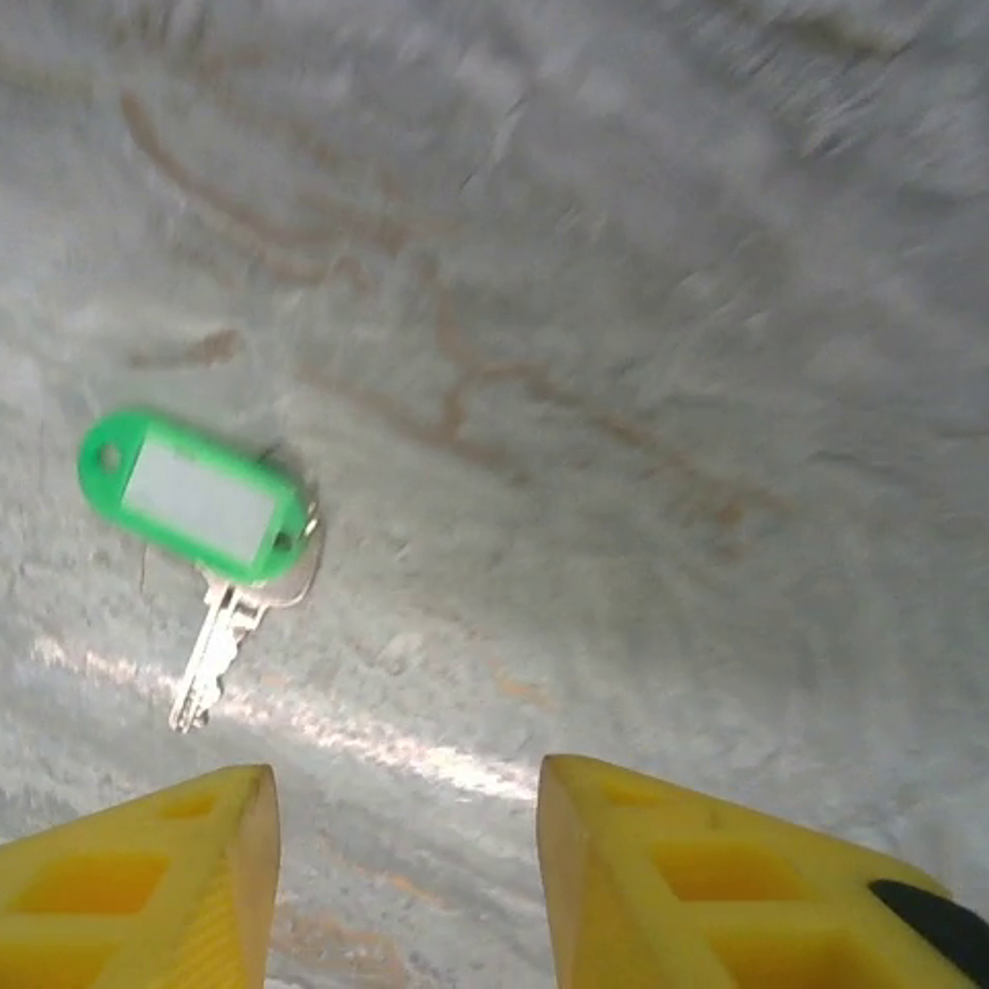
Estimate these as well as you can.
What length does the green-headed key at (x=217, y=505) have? ~1.9 in
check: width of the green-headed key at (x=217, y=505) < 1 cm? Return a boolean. False
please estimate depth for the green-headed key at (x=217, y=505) ~6.0 in
